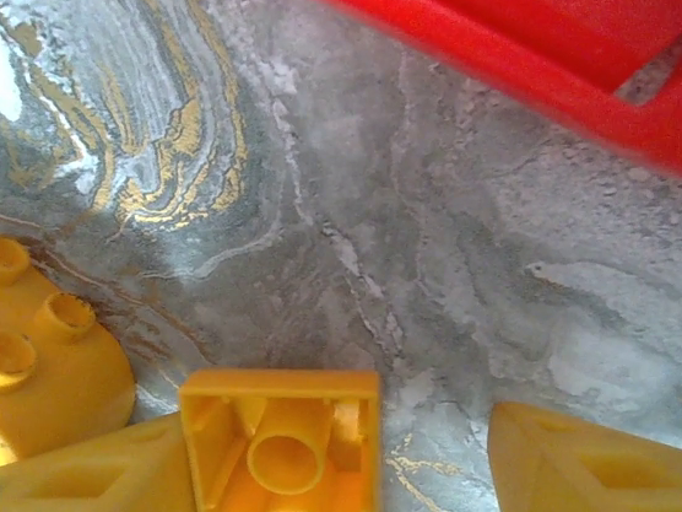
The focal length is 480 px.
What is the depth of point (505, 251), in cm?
8.8
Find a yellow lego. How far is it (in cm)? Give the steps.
Location: (285, 446)
Edges: (189, 455), (379, 455)
Apparent size = 379 - 189 = 190 px
Actual size ~ 3.2 cm
Distance = focal length * actual size / apparent size = 480 * 3.2 / 190 = 8.1 cm
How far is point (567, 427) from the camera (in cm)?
7.8
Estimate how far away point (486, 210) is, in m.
0.086
